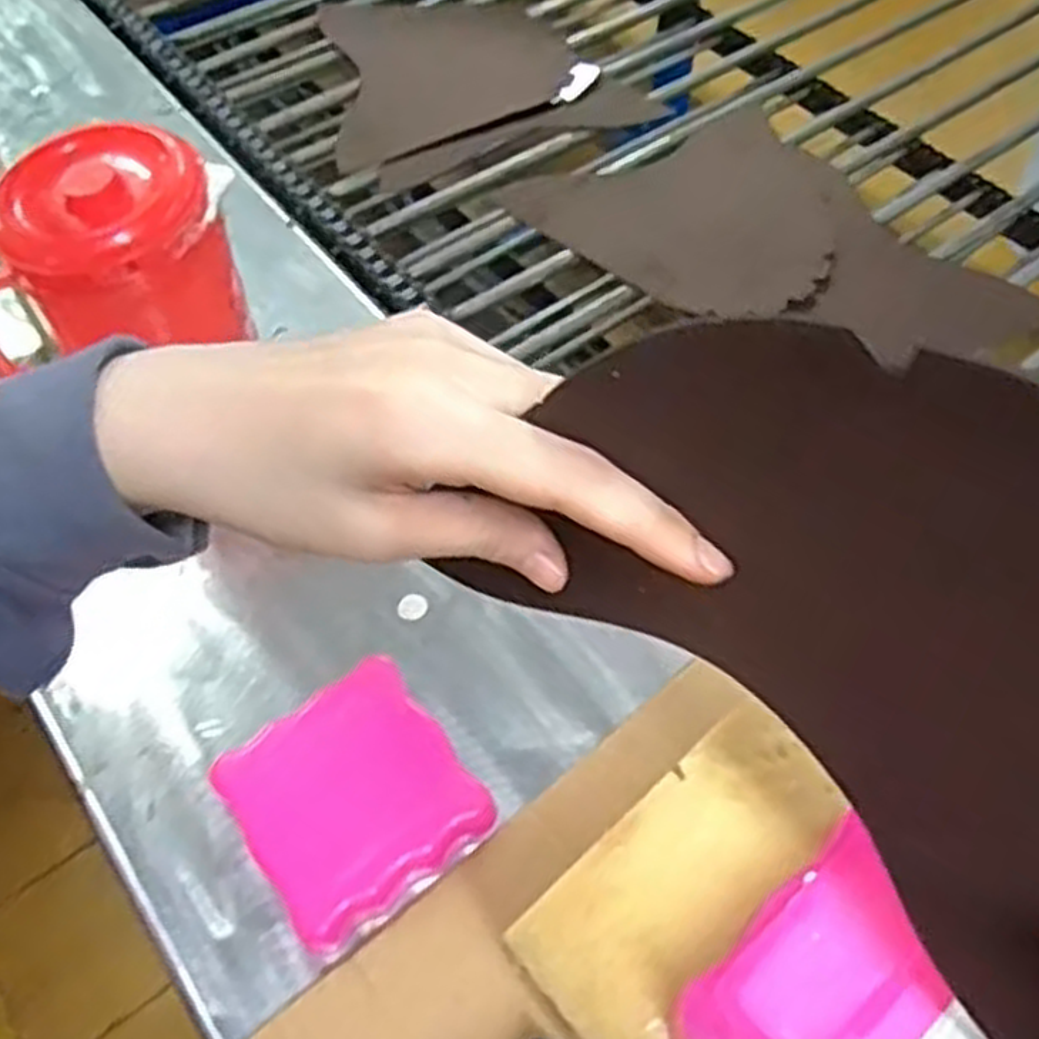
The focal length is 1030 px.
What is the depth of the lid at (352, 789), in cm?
51.5
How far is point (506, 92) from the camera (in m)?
0.90
